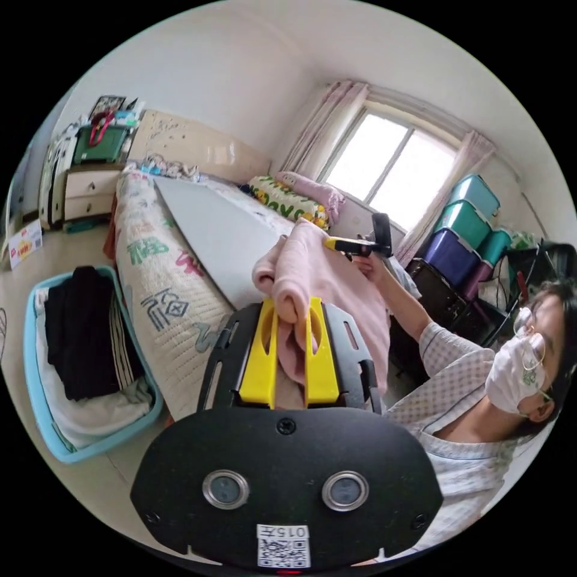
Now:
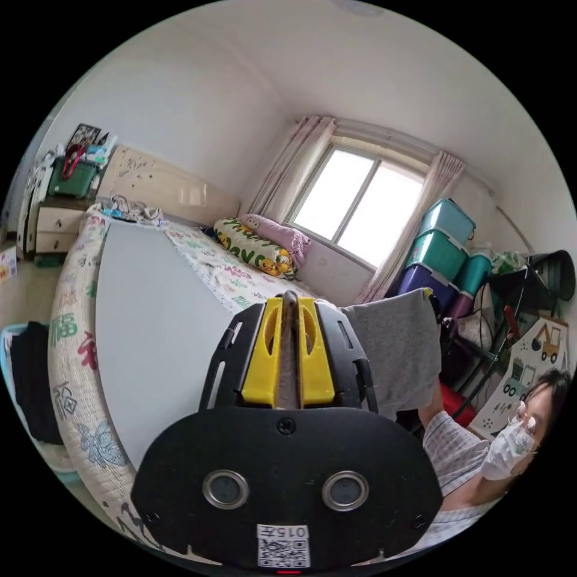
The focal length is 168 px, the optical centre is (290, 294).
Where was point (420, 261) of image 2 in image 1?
[449, 227]
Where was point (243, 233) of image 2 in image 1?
[281, 189]
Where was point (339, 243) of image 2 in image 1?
[371, 204]
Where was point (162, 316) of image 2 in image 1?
[247, 242]
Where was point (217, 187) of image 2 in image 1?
[249, 146]
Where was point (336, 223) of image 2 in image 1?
[369, 185]
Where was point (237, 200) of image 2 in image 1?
[267, 159]
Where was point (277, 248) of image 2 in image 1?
[316, 204]
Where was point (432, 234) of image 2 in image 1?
[461, 204]
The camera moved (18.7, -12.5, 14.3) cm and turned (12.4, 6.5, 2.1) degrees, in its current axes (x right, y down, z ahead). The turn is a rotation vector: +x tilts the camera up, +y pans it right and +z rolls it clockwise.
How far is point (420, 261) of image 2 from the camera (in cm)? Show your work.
Same point in image 1: (449, 227)
Lens distortion: too large to triangulate
Depth ≈ 119.2 cm
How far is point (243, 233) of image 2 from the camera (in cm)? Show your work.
Same point in image 1: (281, 189)
Lens distortion: too large to triangulate
Depth ≈ 192.5 cm
